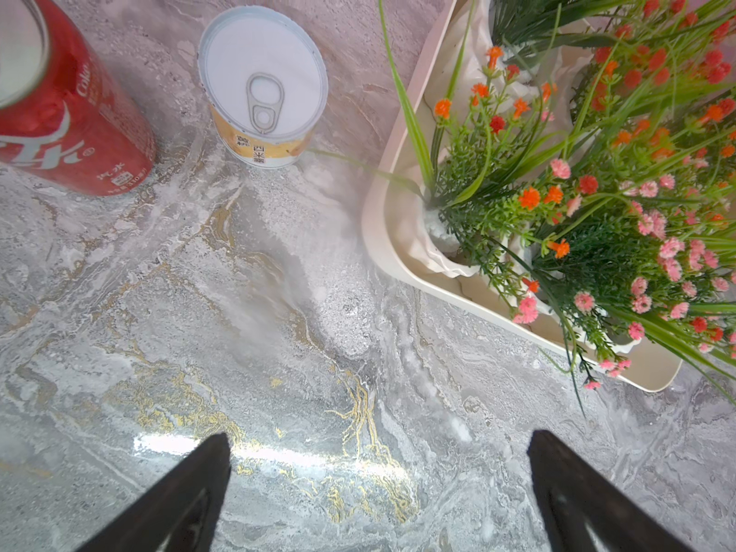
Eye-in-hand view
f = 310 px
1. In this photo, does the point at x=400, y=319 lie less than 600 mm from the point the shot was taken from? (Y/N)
Y.
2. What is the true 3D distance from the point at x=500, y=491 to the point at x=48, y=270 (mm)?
432 mm.
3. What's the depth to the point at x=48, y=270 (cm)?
20.9 cm.
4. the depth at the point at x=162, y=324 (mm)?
230 mm.
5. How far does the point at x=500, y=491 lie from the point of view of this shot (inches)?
13.1 in.
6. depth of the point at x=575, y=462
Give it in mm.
76 mm.
